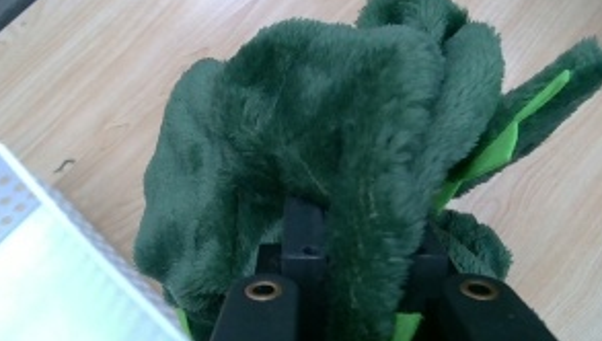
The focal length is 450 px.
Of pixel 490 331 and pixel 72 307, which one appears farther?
pixel 72 307

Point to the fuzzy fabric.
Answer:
(348, 134)

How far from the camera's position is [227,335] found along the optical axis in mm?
61

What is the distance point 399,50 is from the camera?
3.00 inches

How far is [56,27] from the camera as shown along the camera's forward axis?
44.0cm

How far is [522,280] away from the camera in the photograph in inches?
12.03

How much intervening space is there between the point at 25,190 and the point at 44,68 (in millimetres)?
137

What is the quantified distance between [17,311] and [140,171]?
141 millimetres

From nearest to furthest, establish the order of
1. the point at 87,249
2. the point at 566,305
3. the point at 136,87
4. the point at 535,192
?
the point at 87,249, the point at 566,305, the point at 535,192, the point at 136,87

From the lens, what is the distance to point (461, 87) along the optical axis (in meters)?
0.081

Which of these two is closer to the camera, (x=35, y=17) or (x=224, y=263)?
(x=224, y=263)

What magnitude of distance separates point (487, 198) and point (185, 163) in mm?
266

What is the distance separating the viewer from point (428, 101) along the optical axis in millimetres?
73

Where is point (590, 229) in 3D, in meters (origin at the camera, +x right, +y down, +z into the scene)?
(0.206, 0.042, 0.314)

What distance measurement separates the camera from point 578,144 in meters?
0.338

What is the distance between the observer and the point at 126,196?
363 millimetres

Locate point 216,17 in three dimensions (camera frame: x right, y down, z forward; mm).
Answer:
(-78, -142, 421)

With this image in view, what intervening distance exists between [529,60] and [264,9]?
0.767 ft
